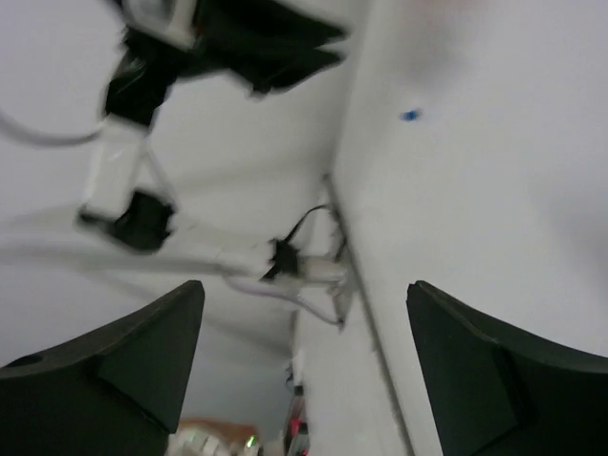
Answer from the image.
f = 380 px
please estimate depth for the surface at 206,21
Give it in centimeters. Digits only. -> 31.3
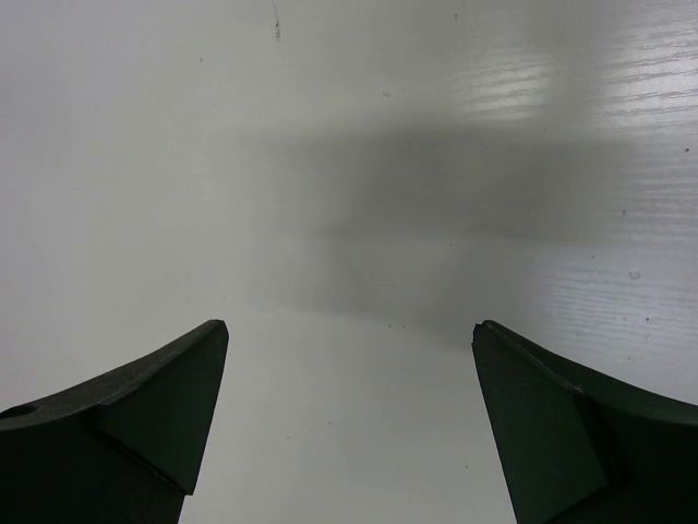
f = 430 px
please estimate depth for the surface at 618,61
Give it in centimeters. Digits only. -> 14.4
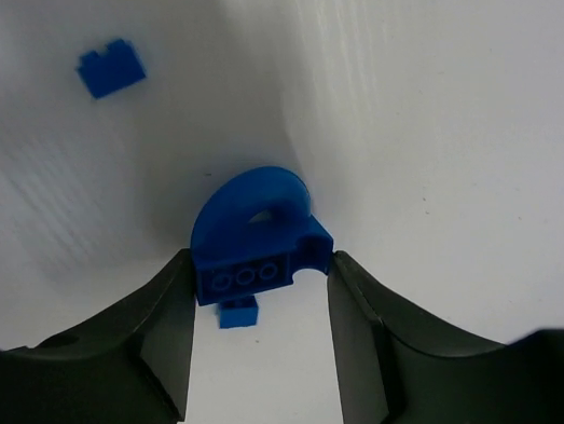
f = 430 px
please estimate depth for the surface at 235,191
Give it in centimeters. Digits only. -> 13.8
